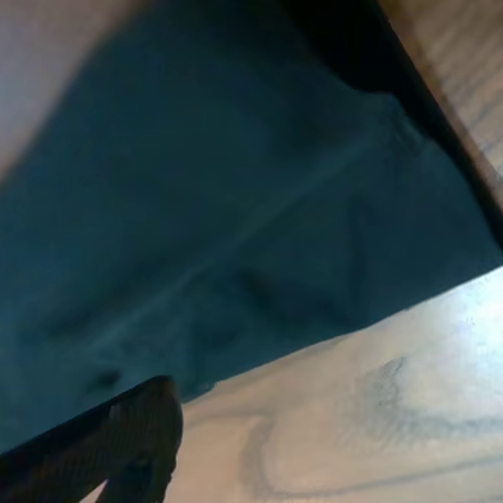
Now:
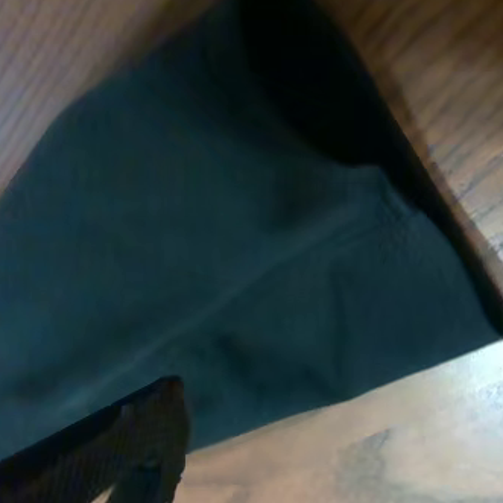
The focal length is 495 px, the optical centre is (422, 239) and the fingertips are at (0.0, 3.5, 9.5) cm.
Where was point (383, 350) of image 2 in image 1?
[398, 278]
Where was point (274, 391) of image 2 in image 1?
[295, 322]
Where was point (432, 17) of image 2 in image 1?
out of view
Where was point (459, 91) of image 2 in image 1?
[469, 24]
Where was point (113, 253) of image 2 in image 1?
[137, 194]
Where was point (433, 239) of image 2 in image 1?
[445, 168]
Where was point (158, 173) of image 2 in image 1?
[180, 112]
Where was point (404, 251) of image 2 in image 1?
[418, 181]
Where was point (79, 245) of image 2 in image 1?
[104, 189]
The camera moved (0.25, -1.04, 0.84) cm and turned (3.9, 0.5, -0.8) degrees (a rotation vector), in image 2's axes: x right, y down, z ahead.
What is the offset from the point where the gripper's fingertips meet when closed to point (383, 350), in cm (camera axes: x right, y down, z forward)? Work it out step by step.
Same point in image 1: (398, 278)
Lens distortion: small
Without the rotation = (398, 278) rotated by (-3.9, -0.5, 0.8) degrees = (393, 312)
Disparity in y = 312 - 350 = -38 px
Pixels from centre = 312 - 239 = 73 px
Depth = (focal length · move down - pixels from centre · move ahead) / disparity = (495 · (-1.04) - 73 · 0.84) / (-38) = (-514.8 - 61.32) / (-38) = -576.12 / (-38) = 15.2 cm
Right of the camera = (x - centre x) · depth / focal length = (383 - 422) · 15.2 / 495 = -1.2 cm
Down from the camera = (y - centre y) · depth / focal length = (350 - 239) · 15.2 / 495 = 3.4 cm
From the fingertips = (right, down, depth) - fingertips = (-1.2, 3.4, 15.2) - (0.0, 3.5, 9.5) = (-1.2, -0.1, 5.7) cm
Would the fingertips close on that exact spot? no
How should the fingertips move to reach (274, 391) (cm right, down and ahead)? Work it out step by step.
Same point in image 1: (295, 322)
Lens distortion: small
Without the rotation = (295, 322) rotated by (-3.9, -0.5, 0.8) degrees = (287, 355)
Disparity in y = 355 - 391 = -36 px
Pixels from centre = 355 - 239 = 116 px
Depth = (focal length · move down - pixels from centre · move ahead) / disparity = (495 · (-1.04) - 116 · 0.84) / (-36) = (-514.8 - 97.44) / (-36) = -612.24 / (-36) = 17.0 cm
Right of the camera = (x - centre x) · depth / focal length = (274 - 422) · 17.0 / 495 = -5.1 cm
Down from the camera = (y - centre y) · depth / focal length = (391 - 239) · 17.0 / 495 = 5.2 cm
From the fingertips = (right, down, depth) - fingertips = (-5.1, 5.2, 17.0) - (0.0, 3.5, 9.5) = (-5.1, 1.7, 7.5) cm
Would the fingertips close on that exact spot? no
